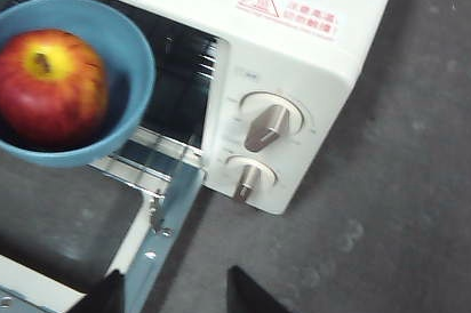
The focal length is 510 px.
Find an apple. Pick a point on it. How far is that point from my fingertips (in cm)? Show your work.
Where the fingertips would meet: pixel (177, 285), depth ~ 12.3 cm
Apple: pixel (49, 86), depth ~ 30.7 cm
Forward = object depth - fingertip depth = 30.7 - 12.3 = 18.4 cm
Right of the fingertips ~ -7.5 cm
Down from the fingertips ~ -7.5 cm
Total distance = sqrt(forward**2 + right**2 + down**2) = sqrt(18.4**2 + (-7.5)**2 + (-7.5)**2) = 21.2 cm
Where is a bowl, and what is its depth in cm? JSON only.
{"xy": [125, 62], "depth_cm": 35.6}
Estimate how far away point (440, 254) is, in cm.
41.4
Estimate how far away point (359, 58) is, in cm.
24.5
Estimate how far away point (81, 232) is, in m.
0.417
